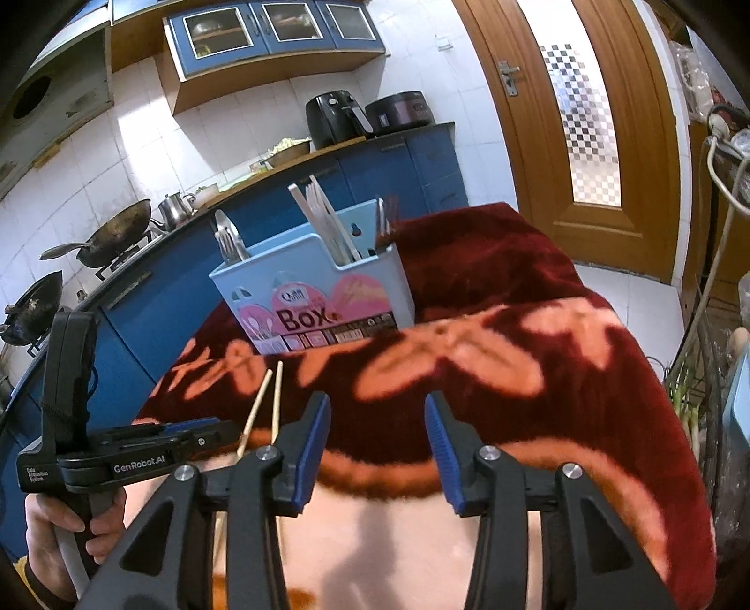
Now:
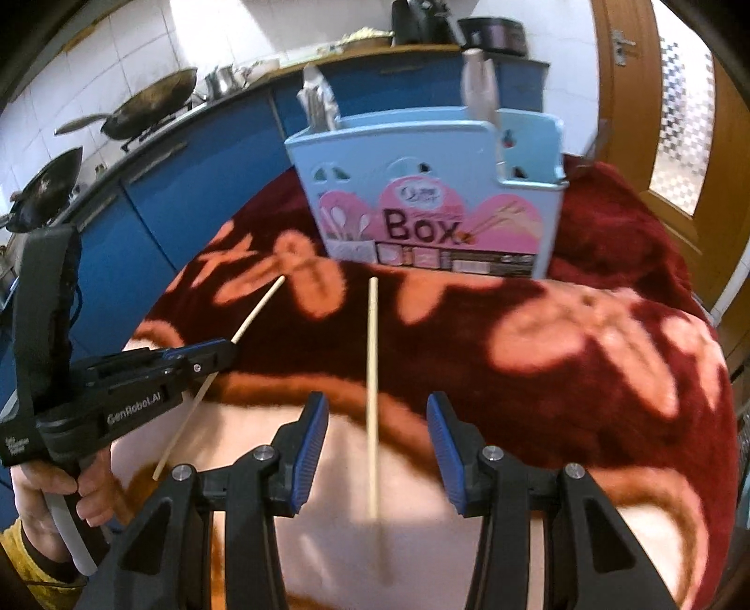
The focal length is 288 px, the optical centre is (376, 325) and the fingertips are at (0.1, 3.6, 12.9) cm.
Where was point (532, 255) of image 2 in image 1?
[388, 312]
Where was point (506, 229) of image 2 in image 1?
[359, 300]
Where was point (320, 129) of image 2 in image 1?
[233, 260]
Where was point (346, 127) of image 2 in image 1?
[247, 257]
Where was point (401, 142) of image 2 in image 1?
[273, 262]
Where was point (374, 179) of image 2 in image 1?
[266, 291]
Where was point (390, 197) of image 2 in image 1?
[277, 302]
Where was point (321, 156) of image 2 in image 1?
[231, 283]
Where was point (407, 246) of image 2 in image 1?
[300, 333]
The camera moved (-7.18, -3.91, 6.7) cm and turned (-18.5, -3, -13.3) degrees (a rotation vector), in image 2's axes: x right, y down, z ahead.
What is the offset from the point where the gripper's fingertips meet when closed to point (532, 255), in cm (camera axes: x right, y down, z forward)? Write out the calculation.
Match in image 1: (388, 312)
Lens distortion: too large to triangulate
Depth ≈ 17.4 cm
Right of the camera ≈ 10.8 cm
Down from the camera ≈ -4.9 cm
Offset = (right, down, depth) − fingertips = (10.8, -4.9, 17.4) − (0.1, 3.6, 12.9) = (10.7, -8.5, 4.5) cm
Between the fingers? no
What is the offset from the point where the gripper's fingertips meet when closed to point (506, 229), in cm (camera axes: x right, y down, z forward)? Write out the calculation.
Match in image 1: (359, 300)
Lens distortion: too large to triangulate
Depth ≈ 16.5 cm
Right of the camera ≈ 8.5 cm
Down from the camera ≈ -6.2 cm
Offset = (right, down, depth) − fingertips = (8.5, -6.2, 16.5) − (0.1, 3.6, 12.9) = (8.4, -9.8, 3.6) cm
Between the fingers? no
